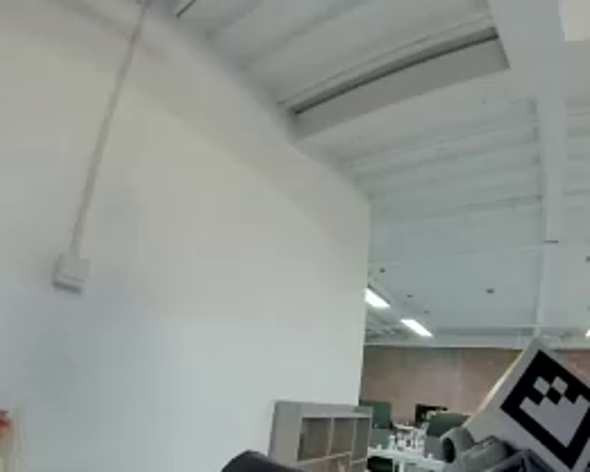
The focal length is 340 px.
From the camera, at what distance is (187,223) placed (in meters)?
1.25

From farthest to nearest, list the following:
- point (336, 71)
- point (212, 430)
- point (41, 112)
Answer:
1. point (336, 71)
2. point (212, 430)
3. point (41, 112)

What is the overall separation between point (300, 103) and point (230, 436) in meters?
1.75

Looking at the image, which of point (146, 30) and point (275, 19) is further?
point (275, 19)

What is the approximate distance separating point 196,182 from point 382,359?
518.2 centimetres

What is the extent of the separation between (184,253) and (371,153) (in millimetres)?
1543

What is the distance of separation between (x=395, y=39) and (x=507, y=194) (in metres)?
1.50

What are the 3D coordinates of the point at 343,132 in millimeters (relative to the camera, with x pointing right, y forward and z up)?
(262, 1908, 546)

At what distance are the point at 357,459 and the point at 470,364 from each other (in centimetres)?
407.4

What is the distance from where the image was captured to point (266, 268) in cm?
157.2

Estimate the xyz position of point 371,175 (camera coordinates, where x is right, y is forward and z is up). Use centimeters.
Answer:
(53.3, 254.2, 42.7)

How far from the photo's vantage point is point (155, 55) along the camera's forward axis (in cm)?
130.8

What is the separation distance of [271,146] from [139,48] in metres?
0.78

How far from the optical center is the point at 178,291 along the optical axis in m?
1.14

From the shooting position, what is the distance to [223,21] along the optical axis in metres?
1.53

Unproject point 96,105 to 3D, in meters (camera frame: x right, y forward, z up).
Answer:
(-0.625, 1.040, 0.470)

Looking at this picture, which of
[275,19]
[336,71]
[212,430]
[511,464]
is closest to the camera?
[511,464]

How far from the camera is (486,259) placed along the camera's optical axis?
11.271 ft

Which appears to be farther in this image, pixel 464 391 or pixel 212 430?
pixel 464 391

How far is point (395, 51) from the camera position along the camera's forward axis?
5.411 ft

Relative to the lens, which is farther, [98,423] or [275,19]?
[275,19]

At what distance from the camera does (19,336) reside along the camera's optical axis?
2.214 feet

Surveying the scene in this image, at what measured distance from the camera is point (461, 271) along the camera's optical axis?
148.49 inches
